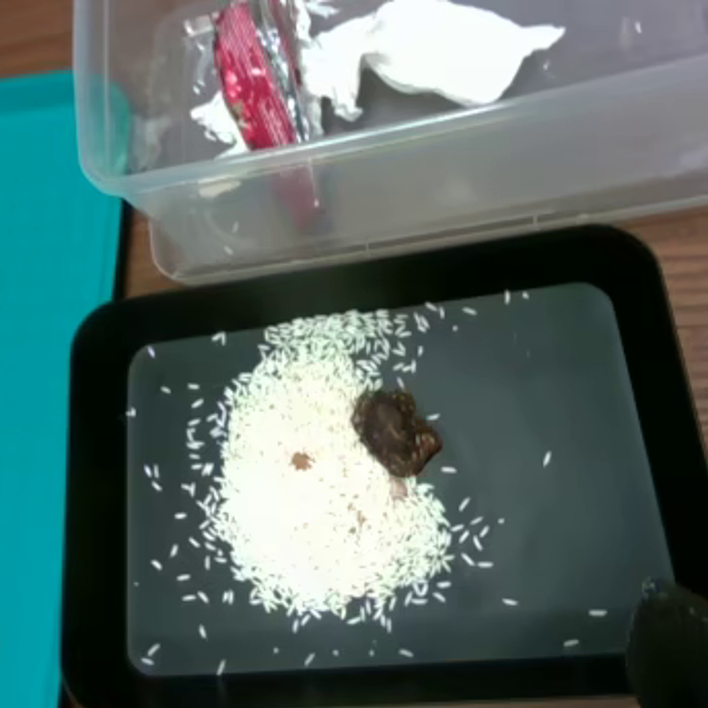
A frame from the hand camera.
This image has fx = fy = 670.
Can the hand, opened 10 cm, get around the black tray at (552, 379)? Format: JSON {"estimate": false}
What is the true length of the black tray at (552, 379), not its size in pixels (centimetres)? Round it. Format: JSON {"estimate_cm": 27}
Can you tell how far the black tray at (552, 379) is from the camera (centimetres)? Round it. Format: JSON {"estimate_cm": 31}
